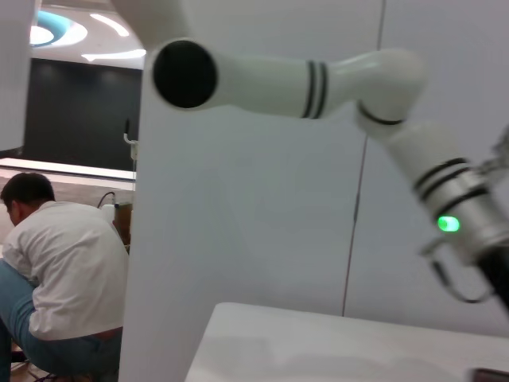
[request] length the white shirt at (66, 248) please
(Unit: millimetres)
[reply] About 489 mm
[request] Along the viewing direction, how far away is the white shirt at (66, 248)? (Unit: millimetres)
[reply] About 1621 mm
